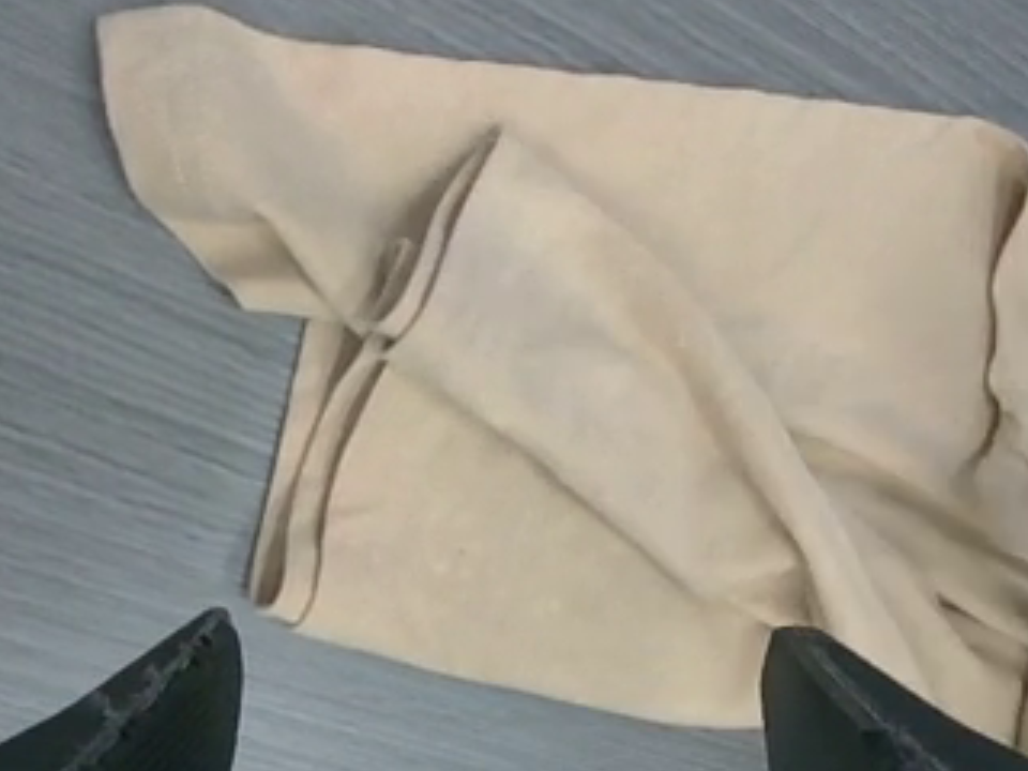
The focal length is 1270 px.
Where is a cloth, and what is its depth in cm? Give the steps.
Position in the image: (676, 371)
Opposite edges: (739, 723), (879, 110)
Size in the image = sqrt((879 - 739)^2 + (723 - 110)^2) = 629 px
Actual size: about 19.9 cm
Depth = focal length * actual size / size in the image = 1270 * 19.9 / 629 = 40.2 cm
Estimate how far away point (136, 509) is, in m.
0.32
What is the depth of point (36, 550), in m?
0.31
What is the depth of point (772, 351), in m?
0.39
